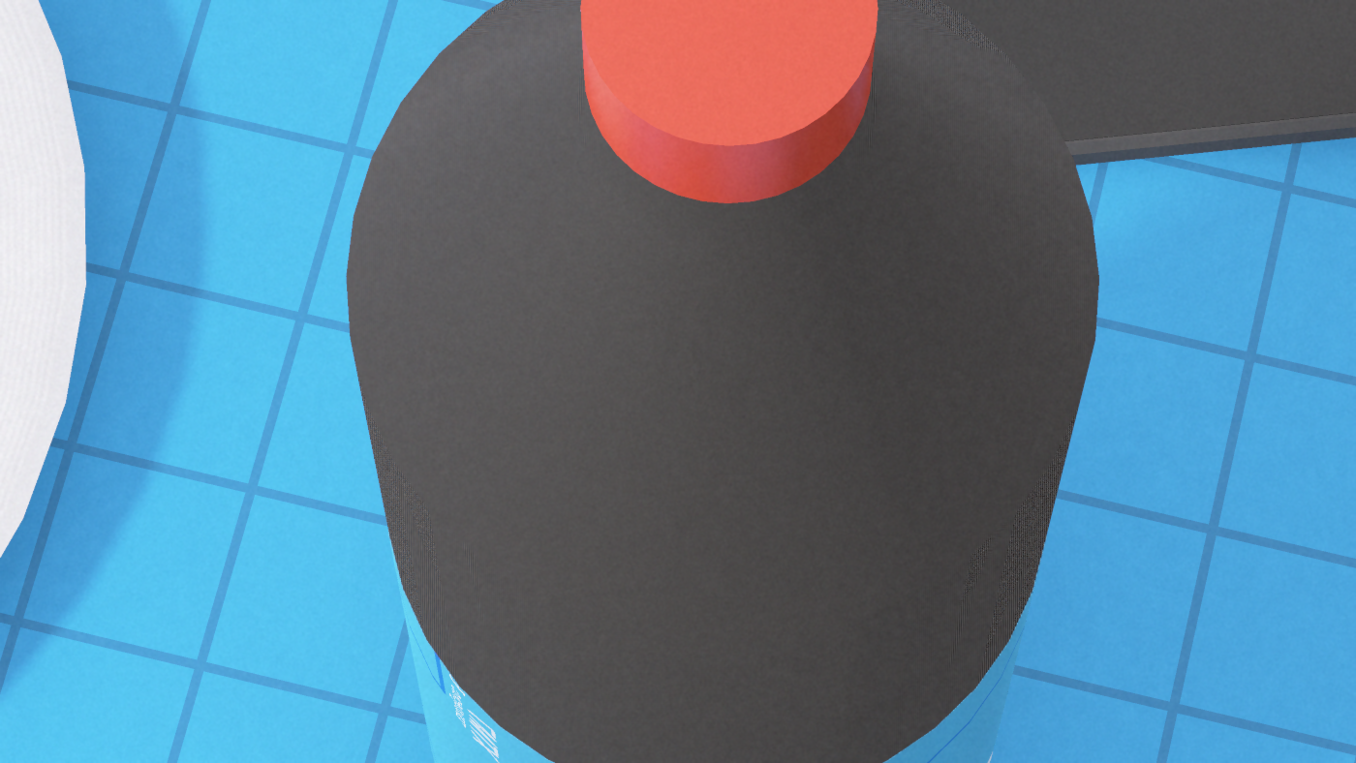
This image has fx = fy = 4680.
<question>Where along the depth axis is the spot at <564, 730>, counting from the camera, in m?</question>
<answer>0.589 m</answer>
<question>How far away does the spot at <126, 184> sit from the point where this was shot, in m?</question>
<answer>0.800 m</answer>
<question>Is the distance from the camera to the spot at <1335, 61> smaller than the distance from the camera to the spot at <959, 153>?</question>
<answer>No</answer>
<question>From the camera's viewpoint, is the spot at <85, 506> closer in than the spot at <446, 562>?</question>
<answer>No</answer>
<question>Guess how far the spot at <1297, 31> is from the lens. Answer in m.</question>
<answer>0.801 m</answer>
